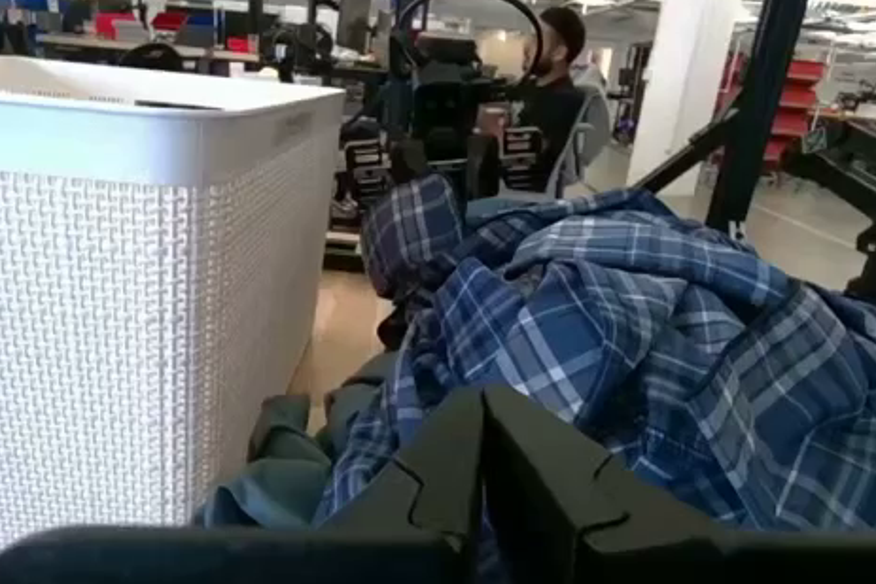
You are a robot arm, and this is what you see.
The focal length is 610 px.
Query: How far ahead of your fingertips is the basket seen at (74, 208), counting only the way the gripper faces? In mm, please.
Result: 94 millimeters ahead.
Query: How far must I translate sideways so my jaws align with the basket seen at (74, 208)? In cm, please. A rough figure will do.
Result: It comes to 12 centimeters to the left.
